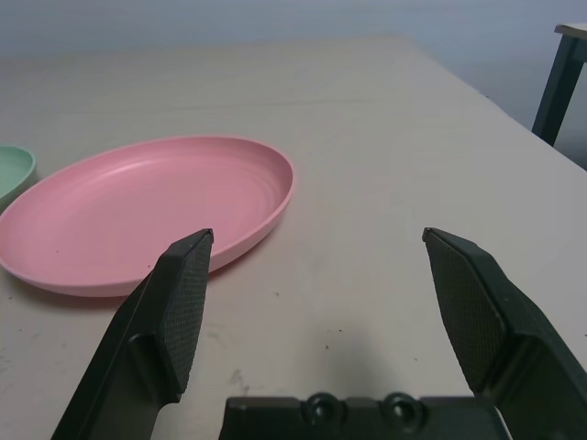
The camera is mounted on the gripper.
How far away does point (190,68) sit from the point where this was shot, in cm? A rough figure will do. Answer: 62 centimetres.
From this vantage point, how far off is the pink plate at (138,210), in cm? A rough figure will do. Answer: 27 centimetres.
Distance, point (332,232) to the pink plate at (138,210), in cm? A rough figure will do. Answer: 15 centimetres.
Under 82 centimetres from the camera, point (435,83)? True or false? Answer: True.
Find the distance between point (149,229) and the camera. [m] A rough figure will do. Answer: 0.25 metres.
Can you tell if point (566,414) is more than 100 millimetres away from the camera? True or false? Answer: False.
